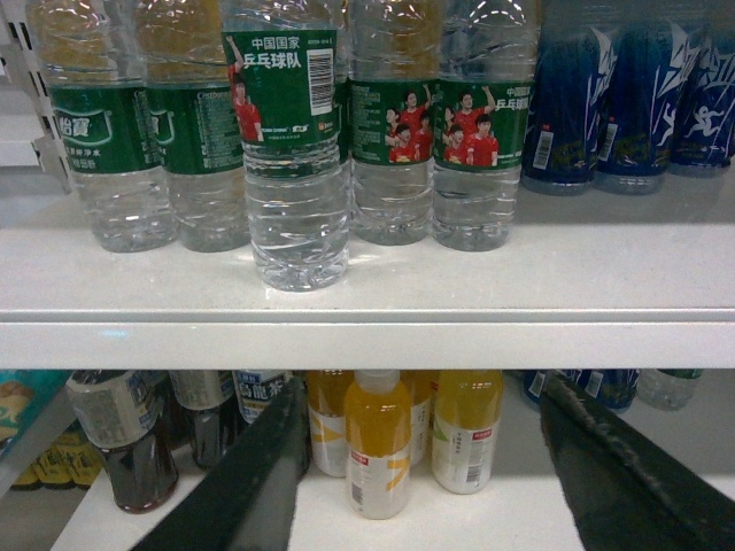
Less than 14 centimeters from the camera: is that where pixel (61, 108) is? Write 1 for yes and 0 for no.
0
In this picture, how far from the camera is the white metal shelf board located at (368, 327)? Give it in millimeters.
Roughly 270 millimeters.
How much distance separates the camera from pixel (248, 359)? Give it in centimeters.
Roughly 27.2 centimeters.
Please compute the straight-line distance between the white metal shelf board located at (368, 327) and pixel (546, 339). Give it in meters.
Roughly 0.106 meters.
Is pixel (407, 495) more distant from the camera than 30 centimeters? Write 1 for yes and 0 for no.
1
